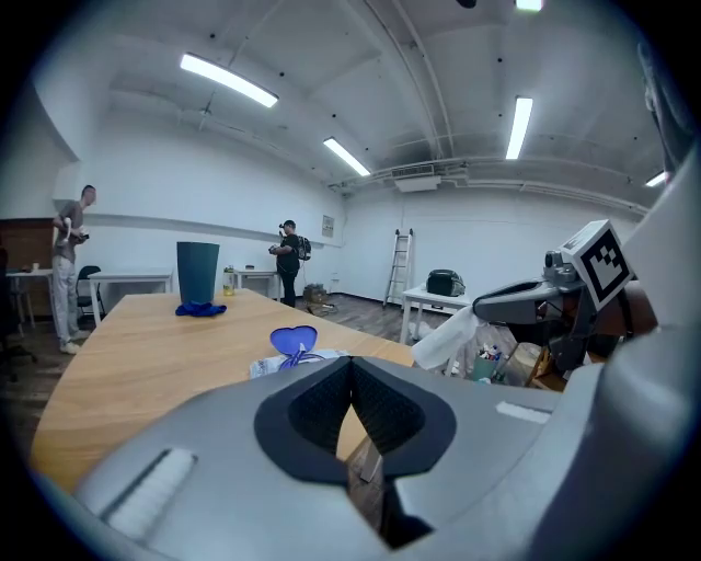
How far back from the lens is the wipe seen at (452, 340)?
a. 17.9 cm
b. 25.8 cm
=> a
ok so pixel (426, 286) and pixel (246, 213), which one is further away from the camera in this shot
a. pixel (426, 286)
b. pixel (246, 213)
=> b
From this vantage point, how far off is pixel (448, 330)?
a. 35.4 cm
b. 18.3 cm
=> b
Is the separation between pixel (340, 227) and the camera under 300 cm?
a. Yes
b. No
=> b
Pixel (426, 286) and the wipe seen at (452, 340): distance?
a. 320.0 cm
b. 36.6 cm
c. 155.3 cm
d. 75.4 cm
=> c
How far into the scene is pixel (370, 148), counting from the camera?
a. 295.3 cm
b. 161.6 cm
c. 539.5 cm
=> a
Camera distance of pixel (362, 375)?
a. 4.6 cm
b. 36.0 cm
c. 9.2 cm
d. 18.2 cm
=> c
